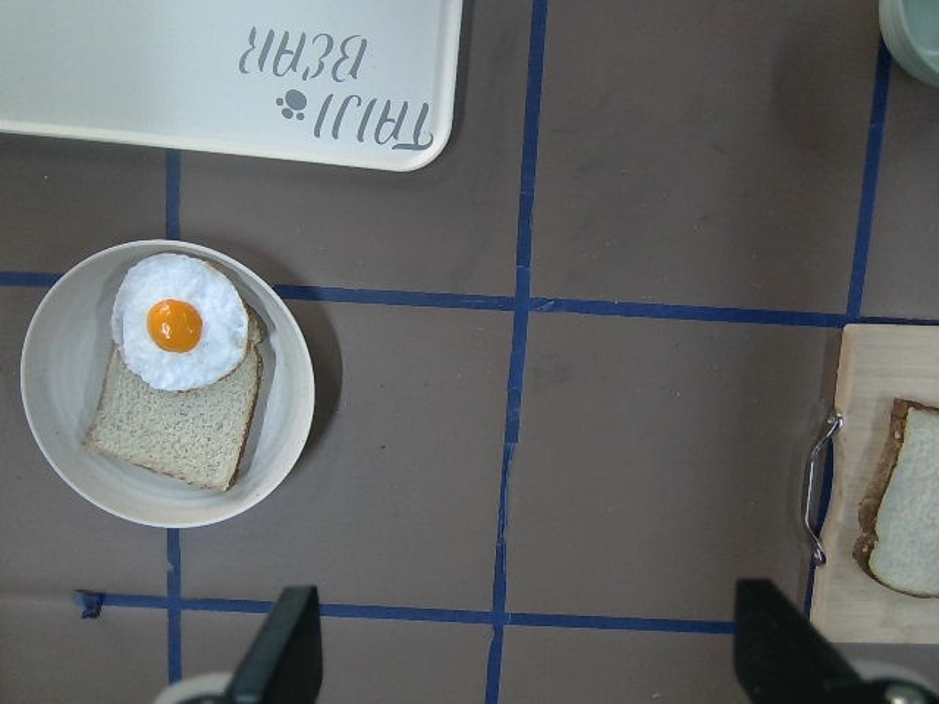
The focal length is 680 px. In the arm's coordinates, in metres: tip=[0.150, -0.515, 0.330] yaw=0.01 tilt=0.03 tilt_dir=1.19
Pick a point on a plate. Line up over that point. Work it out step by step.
Plate: at (66, 348)
Going straight down, the gripper lands at: (485, 394)
Error right in the picture ≈ -0.290 m
Error up in the picture ≈ 0.042 m
Picture right, in the arm's axes = (cos(yaw), sin(yaw)) = (cos(0.01), sin(0.01)) = (1.000, 0.010)
Picture up, in the arm's axes = (-sin(yaw), cos(yaw)) = (-0.010, 1.000)
Move = error right × picture right + error up × picture up = -0.290 × (1.000, 0.010) + 0.042 × (-0.010, 1.000) = (-0.290, 0.039) m
New position = tip + move = (0.150, -0.515) + (-0.290, 0.039) = (-0.140, -0.476) m
Distance to move = √((-0.290)² + 0.039²) = 0.293 m
Already lined up (within 0.02 m)? 0.293 ≥ 0.02, so no
